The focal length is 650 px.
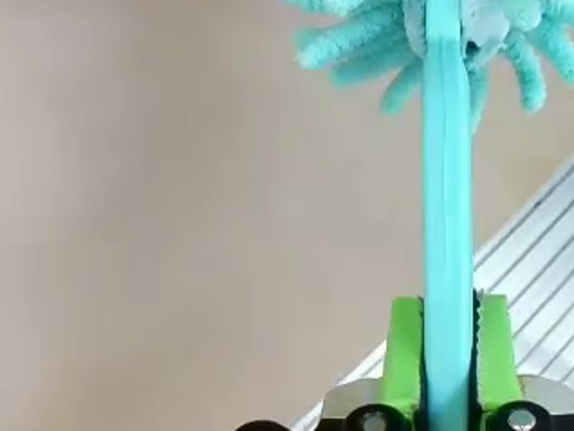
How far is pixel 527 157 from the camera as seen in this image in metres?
0.485

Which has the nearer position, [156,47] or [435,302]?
[435,302]

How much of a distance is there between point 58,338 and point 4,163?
11.3 centimetres

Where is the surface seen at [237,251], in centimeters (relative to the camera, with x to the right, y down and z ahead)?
(-3.2, 2.4, 42.4)

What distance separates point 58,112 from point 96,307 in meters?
0.123

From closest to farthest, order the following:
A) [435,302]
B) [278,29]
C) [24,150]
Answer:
[435,302] → [24,150] → [278,29]

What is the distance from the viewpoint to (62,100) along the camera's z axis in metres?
0.389

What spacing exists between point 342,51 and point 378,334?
0.331 m

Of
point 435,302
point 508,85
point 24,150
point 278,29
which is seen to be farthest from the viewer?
point 508,85

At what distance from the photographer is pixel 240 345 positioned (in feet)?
1.401

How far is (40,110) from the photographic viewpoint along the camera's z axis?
386 millimetres

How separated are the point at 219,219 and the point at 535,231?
0.383 m

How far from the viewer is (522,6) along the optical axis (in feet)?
0.427

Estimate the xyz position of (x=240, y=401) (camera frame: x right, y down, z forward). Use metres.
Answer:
(-0.032, 0.124, 0.428)

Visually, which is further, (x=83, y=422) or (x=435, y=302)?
(x=83, y=422)

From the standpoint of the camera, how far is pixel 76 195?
1.294 feet

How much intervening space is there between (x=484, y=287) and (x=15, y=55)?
0.483 metres

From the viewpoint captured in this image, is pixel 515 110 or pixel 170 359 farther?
pixel 515 110

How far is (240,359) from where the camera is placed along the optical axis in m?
0.427

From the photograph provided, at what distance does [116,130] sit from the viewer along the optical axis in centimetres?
40.0

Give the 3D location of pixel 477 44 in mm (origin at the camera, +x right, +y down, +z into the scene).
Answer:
(42, -38, 136)

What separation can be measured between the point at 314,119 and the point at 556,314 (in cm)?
39.8

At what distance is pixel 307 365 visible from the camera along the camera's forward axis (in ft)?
1.446
